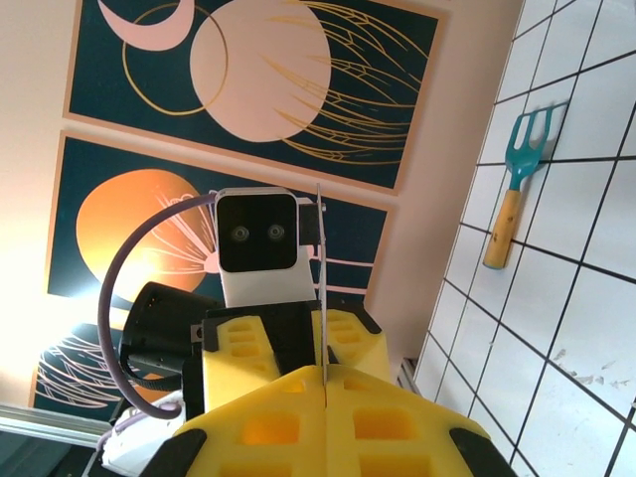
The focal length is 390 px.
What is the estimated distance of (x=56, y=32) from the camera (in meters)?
0.676

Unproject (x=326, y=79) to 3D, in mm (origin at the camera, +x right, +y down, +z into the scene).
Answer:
(16, -293, 700)

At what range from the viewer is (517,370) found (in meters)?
0.427

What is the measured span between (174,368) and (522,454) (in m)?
0.351

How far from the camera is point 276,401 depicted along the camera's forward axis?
72mm

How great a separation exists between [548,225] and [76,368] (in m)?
0.874

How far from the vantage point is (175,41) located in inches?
26.85

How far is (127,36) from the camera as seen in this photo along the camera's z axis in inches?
26.70

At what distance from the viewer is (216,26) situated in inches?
26.81

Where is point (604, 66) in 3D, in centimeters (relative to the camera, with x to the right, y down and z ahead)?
(29.2, -18.0, 39.6)

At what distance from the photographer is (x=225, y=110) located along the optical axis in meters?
0.706

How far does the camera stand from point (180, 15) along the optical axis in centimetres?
67.5

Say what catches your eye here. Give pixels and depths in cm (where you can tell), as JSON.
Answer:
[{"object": "teal hand rake", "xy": [517, 189], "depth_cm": 48.0}, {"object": "thin dark credit card", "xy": [320, 278]}]

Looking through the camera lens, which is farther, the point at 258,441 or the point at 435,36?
the point at 435,36

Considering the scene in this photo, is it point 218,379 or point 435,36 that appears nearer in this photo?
point 218,379

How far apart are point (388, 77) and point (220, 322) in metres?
0.644

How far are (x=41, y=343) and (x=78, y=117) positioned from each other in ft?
1.480
